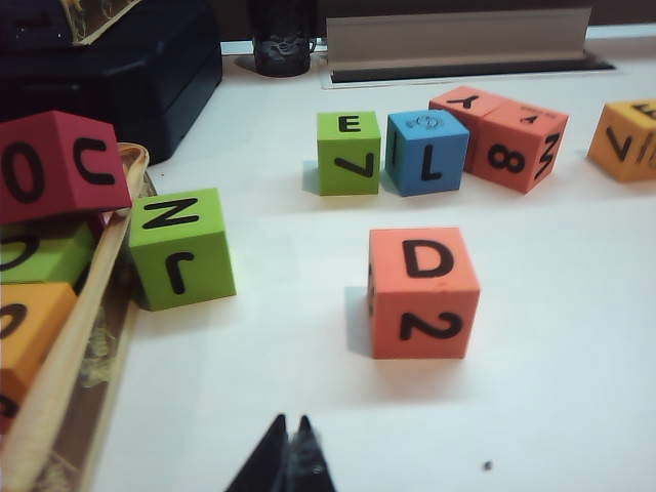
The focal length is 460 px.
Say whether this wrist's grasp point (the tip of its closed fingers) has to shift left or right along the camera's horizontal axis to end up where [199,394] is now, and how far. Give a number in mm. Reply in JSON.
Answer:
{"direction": "left", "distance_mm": 60}

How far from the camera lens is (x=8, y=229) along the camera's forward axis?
262 mm

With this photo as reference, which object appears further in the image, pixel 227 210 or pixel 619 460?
pixel 227 210

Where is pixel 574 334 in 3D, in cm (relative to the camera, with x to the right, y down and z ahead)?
(13.4, 4.9, 26.4)

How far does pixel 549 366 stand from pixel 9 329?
0.259 meters

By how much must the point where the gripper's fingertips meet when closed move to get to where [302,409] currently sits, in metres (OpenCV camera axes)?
(-0.007, 0.042, 0.133)

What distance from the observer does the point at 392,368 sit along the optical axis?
0.810ft

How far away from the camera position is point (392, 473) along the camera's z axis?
20.4 cm

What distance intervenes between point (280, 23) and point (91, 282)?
0.461 meters

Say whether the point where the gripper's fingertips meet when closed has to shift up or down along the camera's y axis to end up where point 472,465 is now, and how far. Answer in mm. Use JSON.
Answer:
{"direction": "down", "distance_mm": 58}

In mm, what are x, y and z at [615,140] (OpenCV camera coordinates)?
(232, -89, 390)

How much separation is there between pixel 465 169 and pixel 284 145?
6.89 inches

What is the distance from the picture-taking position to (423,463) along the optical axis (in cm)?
20.6

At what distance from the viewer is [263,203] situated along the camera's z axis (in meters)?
0.375

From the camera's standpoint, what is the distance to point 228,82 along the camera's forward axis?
0.601 metres

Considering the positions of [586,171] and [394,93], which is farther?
[394,93]

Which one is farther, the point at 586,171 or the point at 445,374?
the point at 586,171

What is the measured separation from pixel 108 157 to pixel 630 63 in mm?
672

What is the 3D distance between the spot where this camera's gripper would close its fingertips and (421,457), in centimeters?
13.6

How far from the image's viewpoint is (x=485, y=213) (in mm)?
360

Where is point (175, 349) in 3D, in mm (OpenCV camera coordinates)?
(-90, 57, 260)

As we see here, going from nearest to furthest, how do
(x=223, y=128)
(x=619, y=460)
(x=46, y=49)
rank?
1. (x=619, y=460)
2. (x=46, y=49)
3. (x=223, y=128)

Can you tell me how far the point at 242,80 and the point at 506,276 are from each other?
1.478 feet

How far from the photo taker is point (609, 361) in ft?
0.817

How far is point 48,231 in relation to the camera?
0.258 metres

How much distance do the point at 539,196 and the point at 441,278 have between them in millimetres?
196

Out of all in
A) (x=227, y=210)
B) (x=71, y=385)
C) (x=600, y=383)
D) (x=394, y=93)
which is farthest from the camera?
(x=394, y=93)
